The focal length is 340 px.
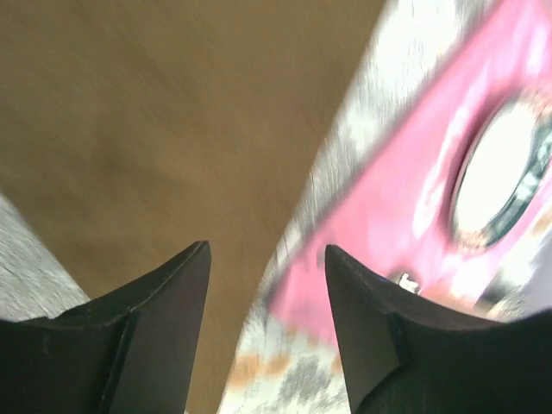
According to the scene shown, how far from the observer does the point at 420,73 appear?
283 mm

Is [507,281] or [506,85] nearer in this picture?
[506,85]

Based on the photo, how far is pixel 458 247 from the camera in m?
0.412

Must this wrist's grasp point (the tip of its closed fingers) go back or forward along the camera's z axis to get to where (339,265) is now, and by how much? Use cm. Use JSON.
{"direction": "back", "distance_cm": 3.0}

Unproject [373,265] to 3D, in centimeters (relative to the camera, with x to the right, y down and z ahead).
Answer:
(10.6, 5.6, 34.5)

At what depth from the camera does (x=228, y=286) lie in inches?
10.16

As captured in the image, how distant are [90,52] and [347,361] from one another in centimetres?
17.1

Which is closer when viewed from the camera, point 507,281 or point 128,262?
point 128,262

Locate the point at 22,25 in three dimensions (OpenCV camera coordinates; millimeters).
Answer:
(-105, -78, 142)

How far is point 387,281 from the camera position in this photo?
98mm

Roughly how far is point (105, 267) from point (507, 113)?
0.411 metres

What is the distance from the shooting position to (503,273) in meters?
0.558

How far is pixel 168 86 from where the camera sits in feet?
0.596

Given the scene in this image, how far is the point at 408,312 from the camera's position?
74mm

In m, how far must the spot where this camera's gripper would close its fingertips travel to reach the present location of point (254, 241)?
0.105

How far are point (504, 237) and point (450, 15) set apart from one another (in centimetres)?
34.0

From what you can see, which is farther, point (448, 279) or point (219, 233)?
point (448, 279)

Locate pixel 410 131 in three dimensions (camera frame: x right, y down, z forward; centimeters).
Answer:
(12.3, -6.8, 29.2)

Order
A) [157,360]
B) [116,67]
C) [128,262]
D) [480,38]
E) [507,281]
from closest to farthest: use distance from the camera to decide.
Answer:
[157,360]
[116,67]
[128,262]
[480,38]
[507,281]

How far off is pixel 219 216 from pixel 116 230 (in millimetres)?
65

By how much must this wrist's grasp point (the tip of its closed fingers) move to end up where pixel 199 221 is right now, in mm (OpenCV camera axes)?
(-45, -11, 75)

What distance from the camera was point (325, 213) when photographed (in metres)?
0.283

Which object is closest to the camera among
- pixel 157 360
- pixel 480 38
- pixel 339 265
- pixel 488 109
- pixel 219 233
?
pixel 157 360

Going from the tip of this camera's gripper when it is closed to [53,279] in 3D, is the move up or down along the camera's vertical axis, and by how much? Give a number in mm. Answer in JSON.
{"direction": "down", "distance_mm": 22}

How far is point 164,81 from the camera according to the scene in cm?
17.9

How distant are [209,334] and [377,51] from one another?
25.1 centimetres

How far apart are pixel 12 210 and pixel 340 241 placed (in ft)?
0.774
